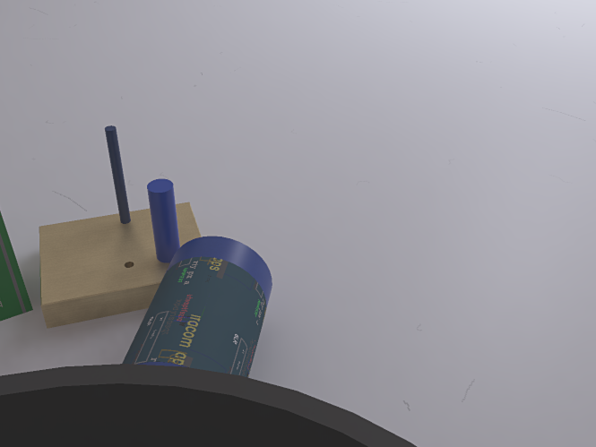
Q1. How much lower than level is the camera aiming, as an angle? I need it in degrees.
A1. 36

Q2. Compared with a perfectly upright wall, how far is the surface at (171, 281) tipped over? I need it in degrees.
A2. 56

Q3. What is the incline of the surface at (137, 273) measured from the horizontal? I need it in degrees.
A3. 0

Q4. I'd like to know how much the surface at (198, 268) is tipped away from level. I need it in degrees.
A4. 7

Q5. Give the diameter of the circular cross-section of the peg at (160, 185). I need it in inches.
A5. 0.5

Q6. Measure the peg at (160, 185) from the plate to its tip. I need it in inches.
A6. 1.6

